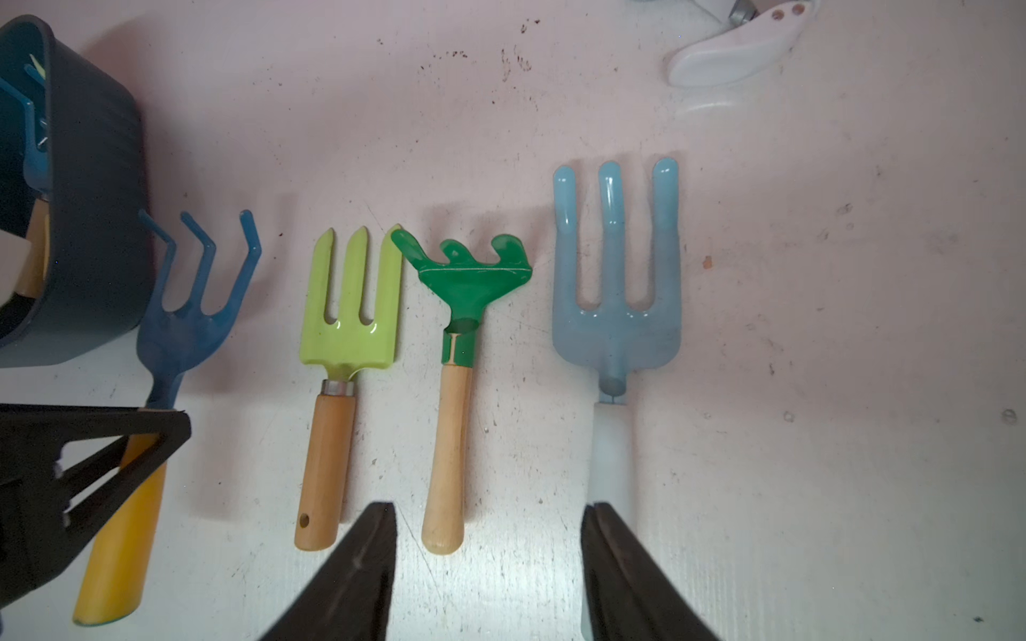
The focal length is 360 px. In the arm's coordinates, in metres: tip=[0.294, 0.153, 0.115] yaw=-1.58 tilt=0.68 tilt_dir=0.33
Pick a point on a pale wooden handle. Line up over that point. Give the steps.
Pale wooden handle: pixel (322, 492)
Spot straight below the gripper: (550, 453)
Error right in the image ≈ -0.127 m
Error up in the image ≈ -0.023 m
Image right, in the arm's axes = (cos(yaw), sin(yaw)) = (cos(-1.58), sin(-1.58)) = (-0.009, -1.000)
Image up, in the arm's axes = (-sin(yaw), cos(yaw)) = (1.000, -0.009)
Move = error right * image right + error up * image up = -0.127 * (-0.009, -1.000) + (-0.023) * (1.000, -0.009) = (-0.022, 0.127) m
Goal = tip + move = (0.294, 0.153) + (-0.022, 0.127) = (0.272, 0.280) m
Length of the move = sqrt((-0.022)^2 + 0.127^2) = 0.129 m
Lined up already (within 0.02 m)? 0.129 >= 0.02, so no
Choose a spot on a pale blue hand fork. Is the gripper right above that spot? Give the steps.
Pale blue hand fork: pixel (618, 339)
Spot straight below the gripper: (550, 453)
Error right in the image ≈ 0.037 m
Error up in the image ≈ 0.056 m
Image right, in the arm's axes = (cos(yaw), sin(yaw)) = (cos(-1.58), sin(-1.58)) = (-0.009, -1.000)
Image up, in the arm's axes = (-sin(yaw), cos(yaw)) = (1.000, -0.009)
Move = error right * image right + error up * image up = 0.037 * (-0.009, -1.000) + 0.056 * (1.000, -0.009) = (0.056, -0.038) m
Goal = tip + move = (0.294, 0.153) + (0.056, -0.038) = (0.350, 0.115) m
Length of the move = sqrt(0.056^2 + (-0.038)^2) = 0.068 m
Lined up (within 0.02 m)? 0.068 >= 0.02, so no
